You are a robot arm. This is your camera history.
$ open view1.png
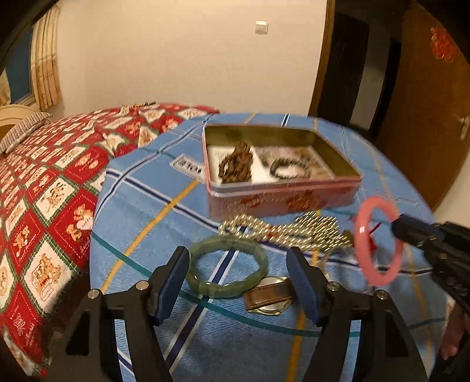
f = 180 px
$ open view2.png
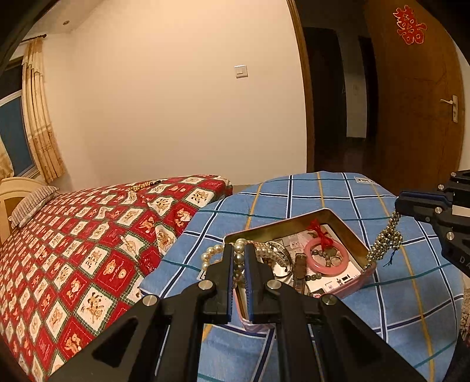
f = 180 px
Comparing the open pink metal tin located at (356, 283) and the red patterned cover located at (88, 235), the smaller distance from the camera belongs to the open pink metal tin.
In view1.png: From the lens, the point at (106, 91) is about 1.27 m away.
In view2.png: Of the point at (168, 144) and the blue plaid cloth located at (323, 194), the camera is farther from the point at (168, 144).
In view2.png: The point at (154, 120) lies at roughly 1.32 m from the camera.
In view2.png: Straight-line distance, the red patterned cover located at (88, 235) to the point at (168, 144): 1.19 m.
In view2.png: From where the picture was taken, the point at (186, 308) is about 0.06 m away.
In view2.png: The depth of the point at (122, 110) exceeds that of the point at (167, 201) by 0.81 m.
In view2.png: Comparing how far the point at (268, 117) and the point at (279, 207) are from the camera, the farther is the point at (268, 117).
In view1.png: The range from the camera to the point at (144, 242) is 0.14 m.
